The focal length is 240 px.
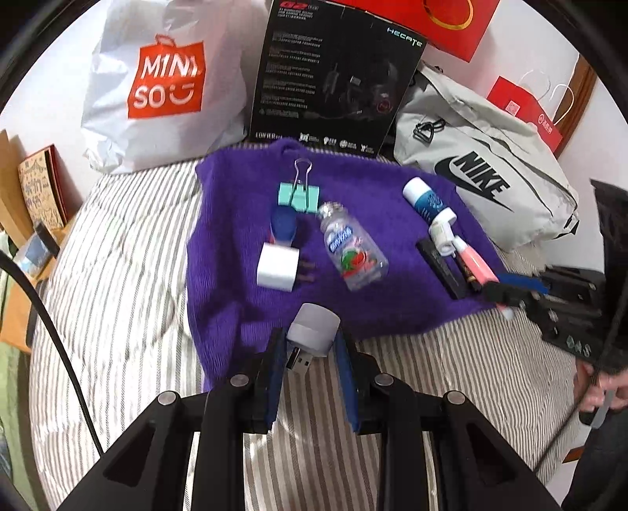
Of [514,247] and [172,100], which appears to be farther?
[514,247]

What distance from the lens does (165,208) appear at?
218 mm

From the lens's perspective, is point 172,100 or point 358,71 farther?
point 358,71

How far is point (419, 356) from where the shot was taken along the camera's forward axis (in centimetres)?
18.7

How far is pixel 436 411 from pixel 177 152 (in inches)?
13.10

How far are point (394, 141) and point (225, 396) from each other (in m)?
0.433

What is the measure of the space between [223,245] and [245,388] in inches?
5.28

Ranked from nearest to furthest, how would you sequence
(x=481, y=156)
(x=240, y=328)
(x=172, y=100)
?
1. (x=240, y=328)
2. (x=172, y=100)
3. (x=481, y=156)

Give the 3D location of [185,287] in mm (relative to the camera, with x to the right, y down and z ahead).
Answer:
(-103, 12, 179)

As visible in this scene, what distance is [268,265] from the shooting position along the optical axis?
0.171 meters

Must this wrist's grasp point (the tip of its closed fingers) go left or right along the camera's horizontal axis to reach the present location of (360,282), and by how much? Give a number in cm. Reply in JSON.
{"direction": "right", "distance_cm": 4.0}

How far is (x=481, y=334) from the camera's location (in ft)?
0.702

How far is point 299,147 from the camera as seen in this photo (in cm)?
26.5

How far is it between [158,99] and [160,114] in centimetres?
2.0

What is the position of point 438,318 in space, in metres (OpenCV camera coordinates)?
(0.106, 0.038, 0.178)

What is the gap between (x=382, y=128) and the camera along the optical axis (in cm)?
31.3

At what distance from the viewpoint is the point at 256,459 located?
4.77 inches

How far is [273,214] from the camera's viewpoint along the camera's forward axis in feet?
0.617

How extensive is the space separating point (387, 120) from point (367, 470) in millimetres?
419

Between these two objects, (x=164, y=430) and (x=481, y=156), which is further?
(x=481, y=156)

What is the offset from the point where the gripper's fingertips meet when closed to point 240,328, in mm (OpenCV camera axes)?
(-40, -3, 3)

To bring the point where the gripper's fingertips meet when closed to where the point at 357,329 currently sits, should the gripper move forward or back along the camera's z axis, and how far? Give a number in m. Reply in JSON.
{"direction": "forward", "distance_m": 0.054}

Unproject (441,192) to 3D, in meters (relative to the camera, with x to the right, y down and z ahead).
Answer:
(0.197, -0.120, 0.309)

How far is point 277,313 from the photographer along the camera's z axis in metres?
0.178

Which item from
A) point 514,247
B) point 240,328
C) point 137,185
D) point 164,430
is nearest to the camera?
point 164,430

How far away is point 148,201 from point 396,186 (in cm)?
31.2

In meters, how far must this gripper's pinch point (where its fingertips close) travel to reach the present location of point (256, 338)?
0.032
